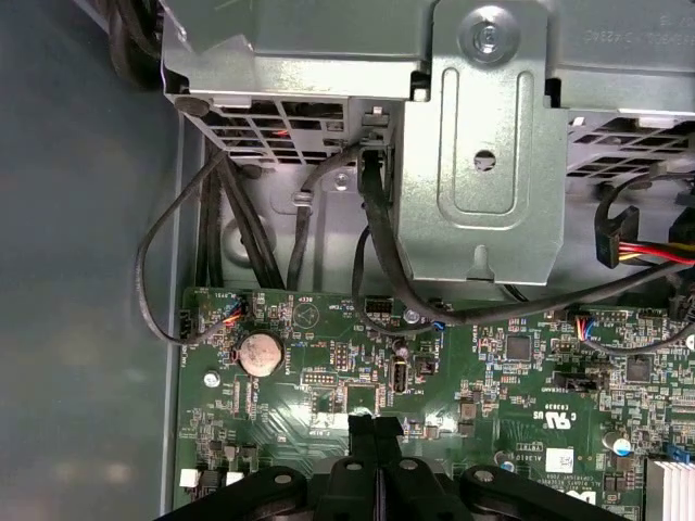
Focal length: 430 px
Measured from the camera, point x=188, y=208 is 21.0 cm away.
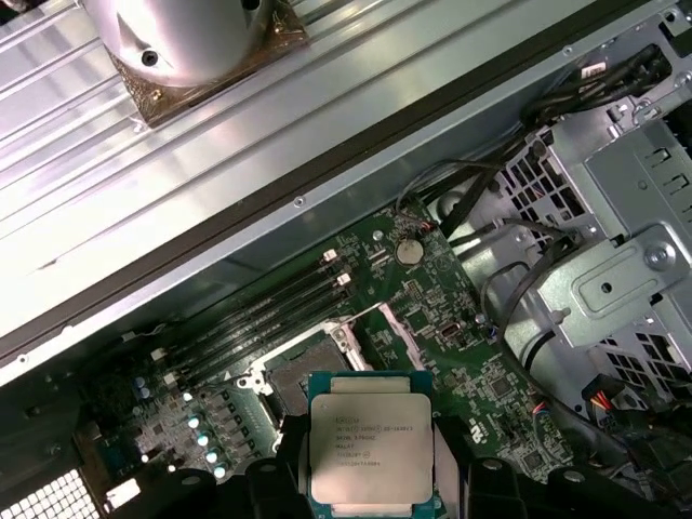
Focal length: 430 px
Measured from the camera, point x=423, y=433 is 14.4 cm away.
